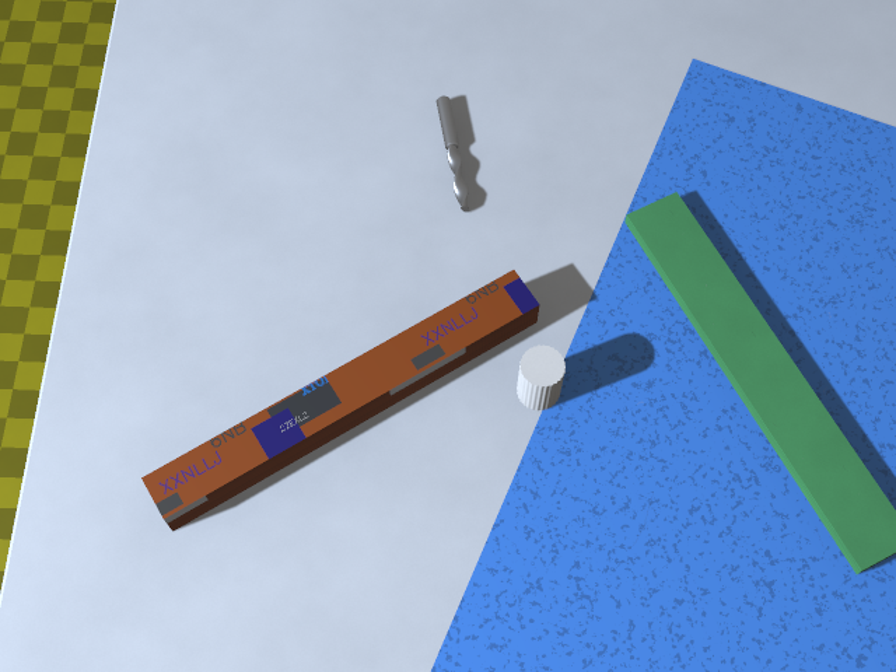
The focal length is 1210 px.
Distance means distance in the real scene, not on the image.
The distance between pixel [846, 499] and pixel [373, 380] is 0.226 m.
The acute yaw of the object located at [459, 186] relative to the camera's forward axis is 9 deg.
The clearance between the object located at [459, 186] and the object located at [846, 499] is 0.081 m.
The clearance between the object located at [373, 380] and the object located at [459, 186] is 0.049 m.
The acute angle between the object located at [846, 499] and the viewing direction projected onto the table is 27 deg.
